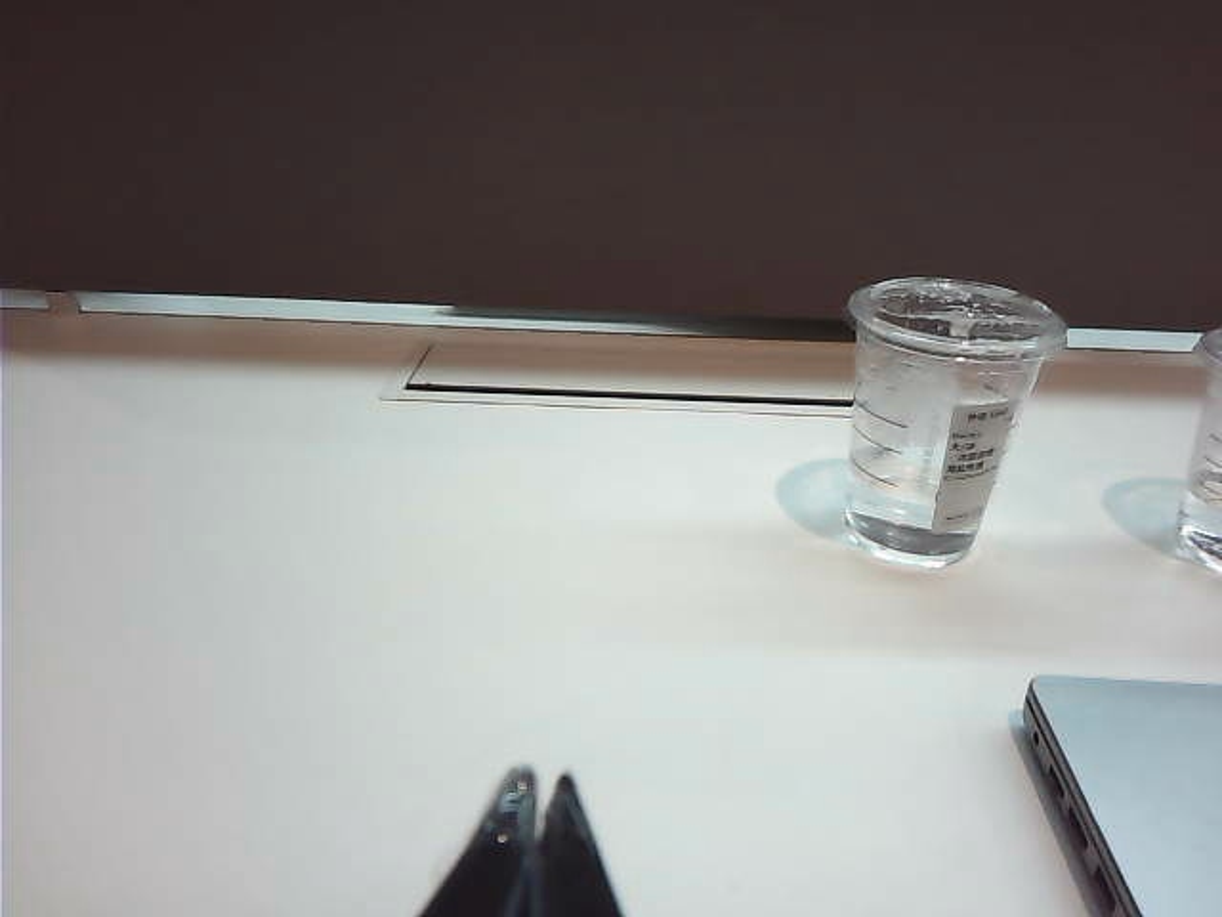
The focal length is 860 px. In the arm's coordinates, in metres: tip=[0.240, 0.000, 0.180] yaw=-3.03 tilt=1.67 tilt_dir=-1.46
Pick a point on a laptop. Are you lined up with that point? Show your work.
Laptop: pixel (1137, 782)
Where the gripper would land, going straight down: below the picture
Gap right in the picture: about 0.178 m
Gap up in the picture: about 0.153 m
Picture right, in the arm's axes = (cos(yaw), sin(yaw)) = (cos(-3.03), sin(-3.03)) = (-0.994, -0.111)
Picture up, in the arm's axes = (-sin(yaw), cos(yaw)) = (0.111, -0.994)
Move = gap right * picture right + gap up * picture up = 0.178 * (-0.994, -0.111) + 0.153 * (0.111, -0.994) = (-0.160, -0.172) m
New position = tip + move = (0.240, 0.000) + (-0.160, -0.172) = (0.080, -0.172) m
Distance to move = sqrt((-0.160)^2 + (-0.172)^2) = 0.235 m
Lined up (within 0.02 m)? 0.235 >= 0.02, so no
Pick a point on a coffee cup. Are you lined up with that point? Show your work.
Coffee cup: pixel (946, 430)
Where the gripper would land, going straight down: below the picture
Gap right in the picture: about 0.150 m
Gap up in the picture: about 0.292 m
Picture right, in the arm's axes = (cos(yaw), sin(yaw)) = (cos(-3.03), sin(-3.03)) = (-0.994, -0.111)
Picture up, in the arm's axes = (-sin(yaw), cos(yaw)) = (0.111, -0.994)
Move = gap right * picture right + gap up * picture up = 0.150 * (-0.994, -0.111) + 0.292 * (0.111, -0.994) = (-0.117, -0.307) m
New position = tip + move = (0.240, 0.000) + (-0.117, -0.307) = (0.123, -0.307) m
Distance to move = sqrt((-0.117)^2 + (-0.307)^2) = 0.329 m
Lined up (within 0.02 m)? 0.329 >= 0.02, so no
